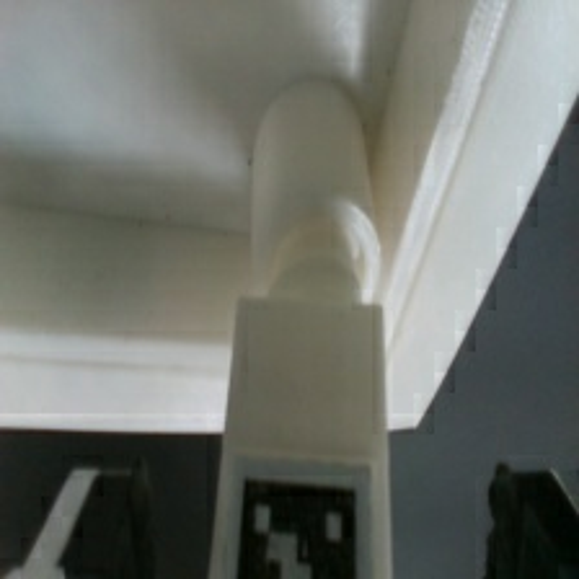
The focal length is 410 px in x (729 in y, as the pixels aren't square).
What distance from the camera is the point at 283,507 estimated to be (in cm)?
7.2

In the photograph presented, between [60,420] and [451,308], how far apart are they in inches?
4.56

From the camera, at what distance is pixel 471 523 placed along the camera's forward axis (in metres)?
0.267

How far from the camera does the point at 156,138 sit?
0.368ft

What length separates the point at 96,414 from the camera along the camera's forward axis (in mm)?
124

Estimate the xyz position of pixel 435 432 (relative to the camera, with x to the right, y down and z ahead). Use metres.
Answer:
(0.072, 0.042, 0.207)

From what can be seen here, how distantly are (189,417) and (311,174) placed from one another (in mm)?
63

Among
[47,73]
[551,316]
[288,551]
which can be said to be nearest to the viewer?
[288,551]

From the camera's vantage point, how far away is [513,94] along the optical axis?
82mm

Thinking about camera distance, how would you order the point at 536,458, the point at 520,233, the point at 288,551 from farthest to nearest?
the point at 536,458, the point at 520,233, the point at 288,551

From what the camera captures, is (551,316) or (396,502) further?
(396,502)

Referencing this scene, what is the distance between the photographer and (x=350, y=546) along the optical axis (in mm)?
69

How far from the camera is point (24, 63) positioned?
0.100 meters

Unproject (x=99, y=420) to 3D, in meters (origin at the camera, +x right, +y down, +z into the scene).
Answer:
(-0.059, 0.023, 0.125)

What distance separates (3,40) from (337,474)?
0.096 m

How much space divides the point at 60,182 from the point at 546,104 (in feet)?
0.400

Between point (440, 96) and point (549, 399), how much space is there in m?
0.162

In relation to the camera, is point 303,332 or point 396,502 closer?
point 303,332

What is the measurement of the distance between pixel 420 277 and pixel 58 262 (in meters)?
0.099

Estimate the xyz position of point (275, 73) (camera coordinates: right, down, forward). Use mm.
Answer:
(-5, -31, 106)

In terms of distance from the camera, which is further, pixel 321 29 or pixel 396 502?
pixel 396 502

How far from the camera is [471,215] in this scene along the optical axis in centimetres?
9.7

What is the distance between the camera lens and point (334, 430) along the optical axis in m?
0.075
